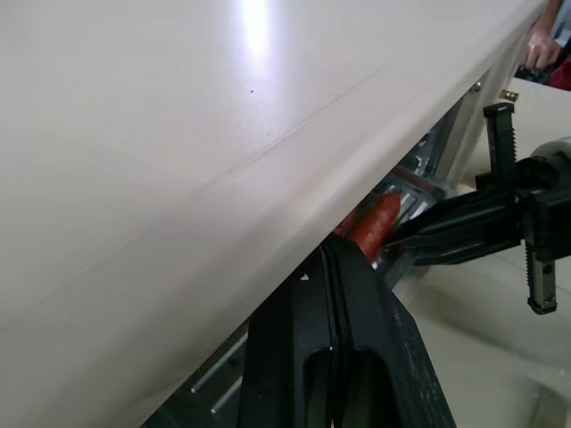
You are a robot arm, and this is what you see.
<question>Which is nearest the camera out of point column 371, row 101 and point column 148, row 337?</question>
<answer>Point column 148, row 337</answer>
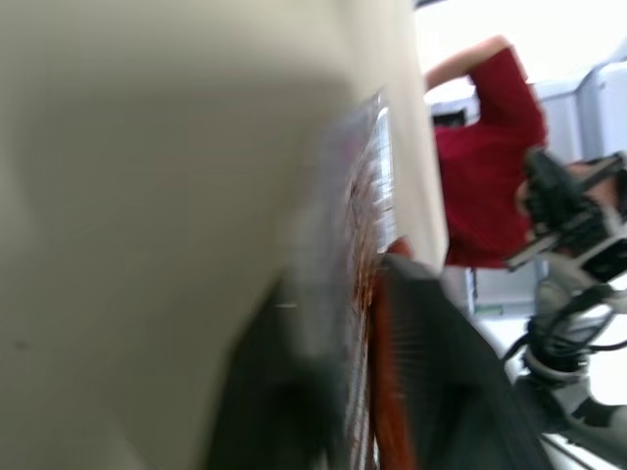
<question>Which is nearest the camera out of point column 435, row 219 and point column 42, row 322?</question>
<answer>Point column 42, row 322</answer>
